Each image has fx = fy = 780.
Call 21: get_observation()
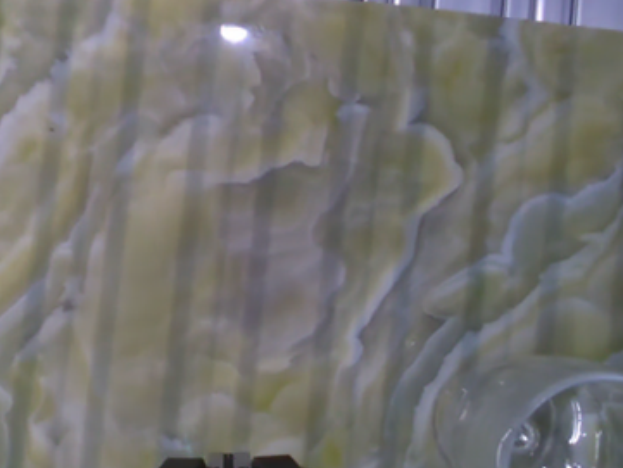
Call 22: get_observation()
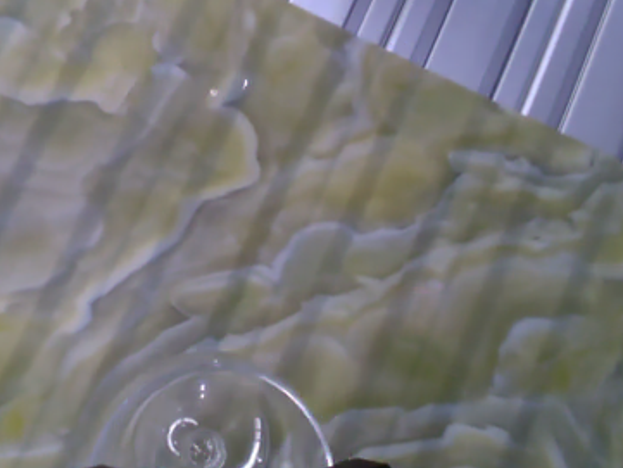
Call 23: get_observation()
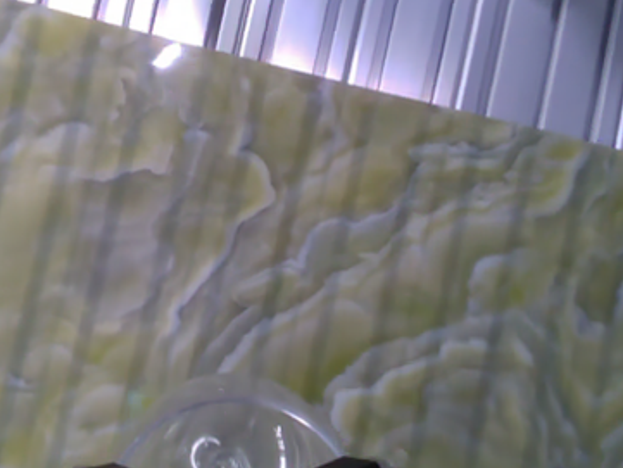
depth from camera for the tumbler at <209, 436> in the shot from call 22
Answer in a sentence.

The depth is 36.9 cm.

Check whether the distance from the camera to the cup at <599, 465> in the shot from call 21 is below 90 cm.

Yes

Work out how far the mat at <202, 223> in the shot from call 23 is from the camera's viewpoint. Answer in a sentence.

Its depth is about 53.5 cm.

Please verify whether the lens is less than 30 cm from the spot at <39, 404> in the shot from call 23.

No

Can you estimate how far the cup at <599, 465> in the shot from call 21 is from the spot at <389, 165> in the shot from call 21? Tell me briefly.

~18.3 cm

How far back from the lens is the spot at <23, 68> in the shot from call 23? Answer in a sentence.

It's about 52.4 cm away.

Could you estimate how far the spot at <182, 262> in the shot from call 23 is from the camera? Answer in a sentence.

That's 53.1 cm.

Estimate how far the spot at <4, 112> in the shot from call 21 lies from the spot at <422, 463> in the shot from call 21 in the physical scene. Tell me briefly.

Straight line: 29.7 cm.

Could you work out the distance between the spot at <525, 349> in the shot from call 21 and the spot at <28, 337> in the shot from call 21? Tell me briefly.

Straight line: 27.0 cm.

